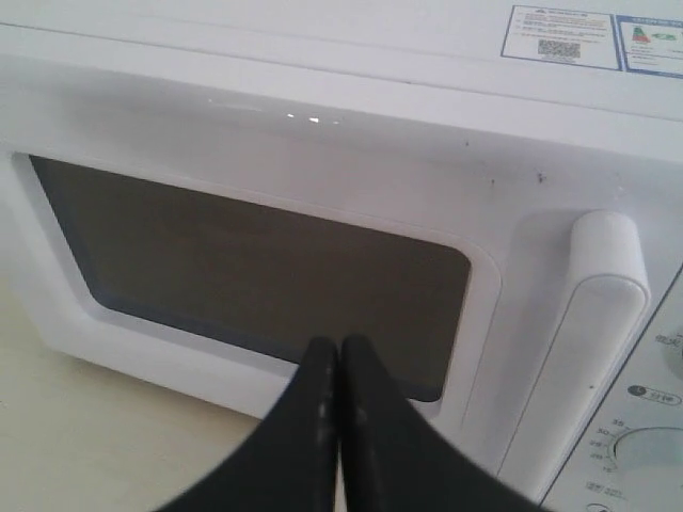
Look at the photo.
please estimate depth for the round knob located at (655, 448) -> 22.1 cm
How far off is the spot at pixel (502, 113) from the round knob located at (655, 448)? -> 15.7 cm
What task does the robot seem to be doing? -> It seems to be approaching the microwave, perhaps to open its door or turn its dial.
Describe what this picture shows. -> A white microwave oven with a dark window, a long vertical handle and a dial on its right side sits on a pale surface, with dark gripper fingers reaching in from the bottom of the view.
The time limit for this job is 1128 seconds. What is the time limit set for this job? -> 1128 seconds
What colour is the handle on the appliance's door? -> The handle is white.
